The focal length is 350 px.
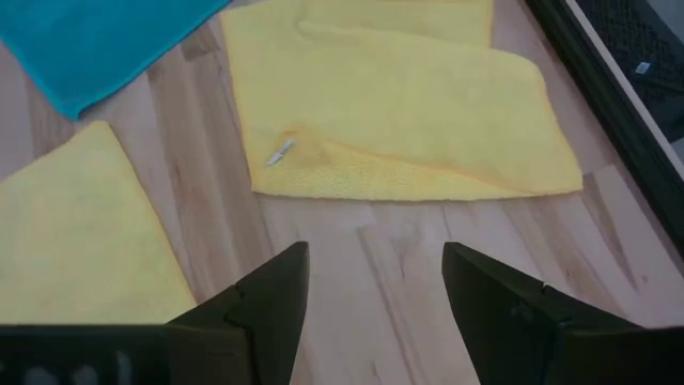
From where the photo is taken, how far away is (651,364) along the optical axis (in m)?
0.042

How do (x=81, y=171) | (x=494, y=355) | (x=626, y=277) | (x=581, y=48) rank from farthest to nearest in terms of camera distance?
(x=81, y=171), (x=581, y=48), (x=626, y=277), (x=494, y=355)

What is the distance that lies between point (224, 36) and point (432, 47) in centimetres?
22.2

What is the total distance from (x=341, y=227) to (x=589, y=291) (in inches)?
8.45

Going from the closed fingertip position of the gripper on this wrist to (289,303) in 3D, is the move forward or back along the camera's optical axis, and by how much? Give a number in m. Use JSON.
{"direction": "back", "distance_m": 0.028}

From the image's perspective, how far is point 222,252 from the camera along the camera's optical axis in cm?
31.7

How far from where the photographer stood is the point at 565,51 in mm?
330

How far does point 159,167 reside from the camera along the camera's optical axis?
1.123 feet

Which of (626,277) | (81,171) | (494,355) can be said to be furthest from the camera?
(81,171)

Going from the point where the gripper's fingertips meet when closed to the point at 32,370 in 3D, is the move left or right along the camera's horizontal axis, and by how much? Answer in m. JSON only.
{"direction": "left", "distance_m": 0.043}

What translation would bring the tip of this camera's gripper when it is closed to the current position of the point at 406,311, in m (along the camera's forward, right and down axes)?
(0.184, 0.043, 0.080)

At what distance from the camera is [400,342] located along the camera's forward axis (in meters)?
0.287

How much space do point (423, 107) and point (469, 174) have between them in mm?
79

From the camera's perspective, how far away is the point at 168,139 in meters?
0.349

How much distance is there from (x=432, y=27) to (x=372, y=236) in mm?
227

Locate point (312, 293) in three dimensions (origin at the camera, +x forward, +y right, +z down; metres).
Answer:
(0.302, -0.027, 0.085)

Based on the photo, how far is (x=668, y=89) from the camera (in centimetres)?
59.8

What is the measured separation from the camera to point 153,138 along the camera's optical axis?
351mm

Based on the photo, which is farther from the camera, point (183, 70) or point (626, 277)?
point (183, 70)

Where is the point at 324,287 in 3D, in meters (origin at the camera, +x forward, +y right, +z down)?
(0.303, -0.016, 0.080)

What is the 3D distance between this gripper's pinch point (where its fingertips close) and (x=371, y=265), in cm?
20.1

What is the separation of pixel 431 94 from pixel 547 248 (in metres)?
0.175

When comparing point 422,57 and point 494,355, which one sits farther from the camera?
point 422,57

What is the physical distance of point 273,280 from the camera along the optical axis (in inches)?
2.99

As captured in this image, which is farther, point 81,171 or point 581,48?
point 81,171

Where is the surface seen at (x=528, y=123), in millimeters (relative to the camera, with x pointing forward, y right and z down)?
(324, 174, -68)

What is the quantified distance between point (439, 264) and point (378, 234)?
58 mm
